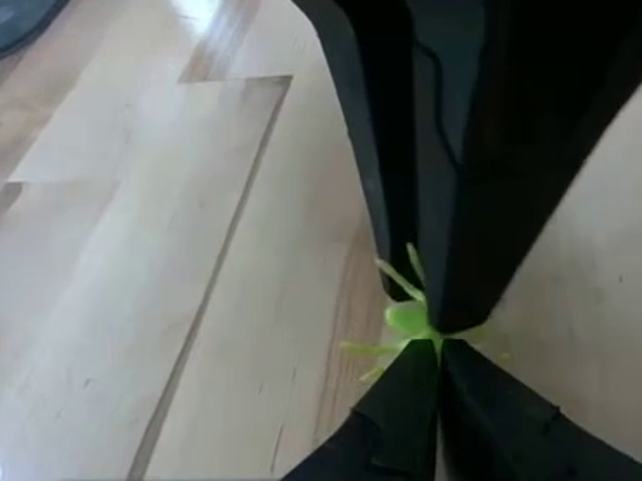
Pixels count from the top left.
I'd like the distance from the camera to the lime-green spider trinket seen at x=410, y=319.
A: 0.185 m
B: 0.114 m
B
distance point x=277, y=177 and the lime-green spider trinket seen at x=410, y=319
A: 0.041 m
B: 0.062 m
B
What's the camera depth reading for point x=274, y=149?
A: 0.078 m
B: 0.736 m
C: 0.164 m
D: 0.348 m
C
What depth would a depth sensor at the camera report for point x=144, y=208?
A: 0.093 m
B: 0.164 m
B
